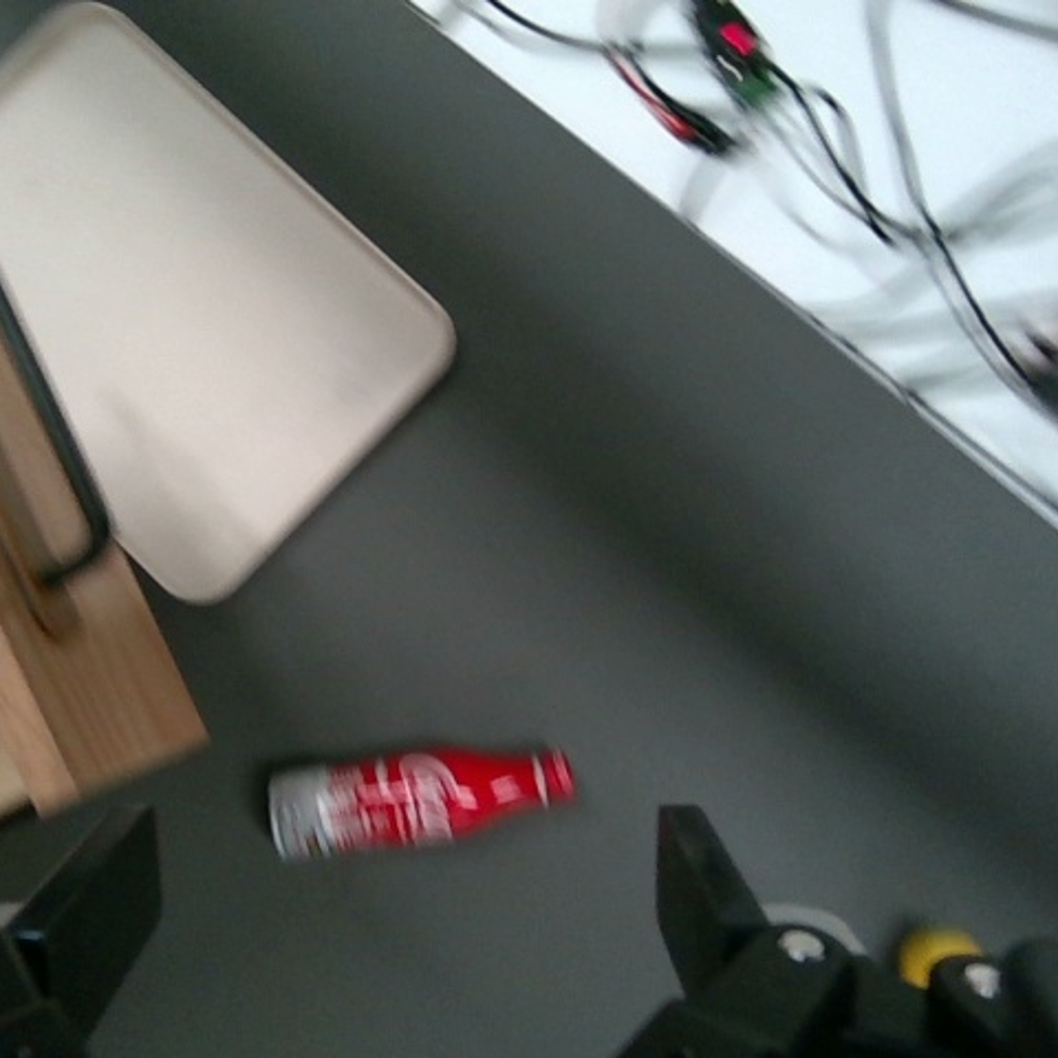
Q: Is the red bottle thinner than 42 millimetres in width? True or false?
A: False.
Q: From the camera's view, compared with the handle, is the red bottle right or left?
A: right
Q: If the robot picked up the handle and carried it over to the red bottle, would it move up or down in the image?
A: down
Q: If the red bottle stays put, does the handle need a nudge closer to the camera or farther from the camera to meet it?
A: farther
